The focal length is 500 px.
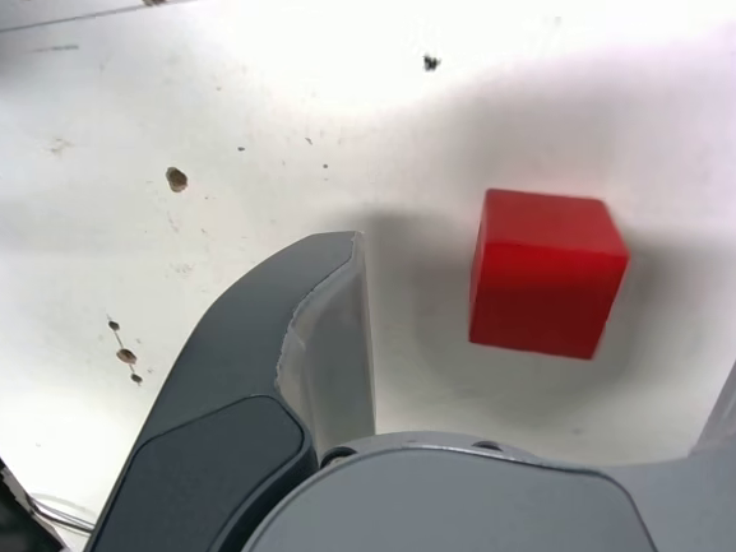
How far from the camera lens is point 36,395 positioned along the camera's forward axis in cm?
30.6

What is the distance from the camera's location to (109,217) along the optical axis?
0.219 m

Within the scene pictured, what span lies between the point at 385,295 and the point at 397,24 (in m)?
0.102

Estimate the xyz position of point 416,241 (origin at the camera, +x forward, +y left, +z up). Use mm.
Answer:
(195, -19, 13)

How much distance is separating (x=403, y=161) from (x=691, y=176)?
9.4 centimetres

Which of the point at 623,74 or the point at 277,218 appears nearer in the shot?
the point at 623,74

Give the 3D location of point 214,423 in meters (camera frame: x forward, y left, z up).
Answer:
(0.074, 0.023, -0.022)

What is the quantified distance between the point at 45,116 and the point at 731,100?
24.5cm

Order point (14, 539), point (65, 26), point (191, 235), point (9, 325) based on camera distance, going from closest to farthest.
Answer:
point (65, 26), point (191, 235), point (9, 325), point (14, 539)

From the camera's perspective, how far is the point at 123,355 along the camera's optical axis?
0.267m

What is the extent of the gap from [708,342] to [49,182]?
0.281 meters

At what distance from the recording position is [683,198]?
0.545 ft

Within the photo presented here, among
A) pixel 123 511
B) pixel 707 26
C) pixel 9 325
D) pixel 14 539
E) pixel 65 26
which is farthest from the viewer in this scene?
pixel 14 539

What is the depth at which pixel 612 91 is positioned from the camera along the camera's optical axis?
15.4 cm

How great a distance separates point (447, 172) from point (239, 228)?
89 mm

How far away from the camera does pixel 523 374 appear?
218 millimetres

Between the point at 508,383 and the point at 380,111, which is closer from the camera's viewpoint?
the point at 380,111

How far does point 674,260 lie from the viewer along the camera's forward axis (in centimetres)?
17.8

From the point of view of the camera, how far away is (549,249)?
13.4cm

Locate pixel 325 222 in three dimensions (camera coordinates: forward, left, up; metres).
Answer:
(0.198, 0.017, 0.021)

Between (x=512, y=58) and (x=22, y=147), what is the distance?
20.0 cm

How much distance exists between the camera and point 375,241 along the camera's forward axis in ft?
0.651

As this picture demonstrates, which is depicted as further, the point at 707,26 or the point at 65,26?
the point at 65,26
